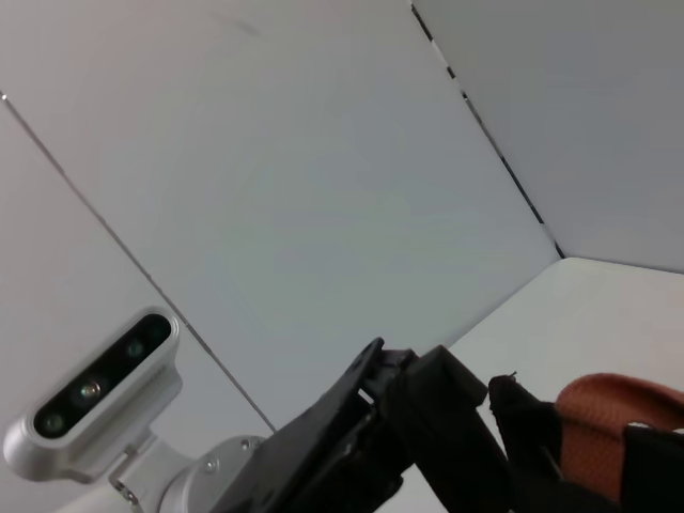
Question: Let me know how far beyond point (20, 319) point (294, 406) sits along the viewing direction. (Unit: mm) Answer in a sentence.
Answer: Depth difference is 102 millimetres.

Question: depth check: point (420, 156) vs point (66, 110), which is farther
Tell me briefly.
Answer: Looks like point (420, 156).

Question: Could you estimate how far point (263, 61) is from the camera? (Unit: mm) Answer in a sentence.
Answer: Its depth is about 727 millimetres.

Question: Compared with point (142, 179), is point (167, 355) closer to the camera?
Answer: Yes.

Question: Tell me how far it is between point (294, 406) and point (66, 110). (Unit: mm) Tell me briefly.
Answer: About 416 millimetres, straight-line.

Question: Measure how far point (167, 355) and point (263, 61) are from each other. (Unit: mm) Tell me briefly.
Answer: Straight line: 477 millimetres.

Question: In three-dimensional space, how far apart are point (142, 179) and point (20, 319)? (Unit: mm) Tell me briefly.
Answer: About 192 millimetres, straight-line.

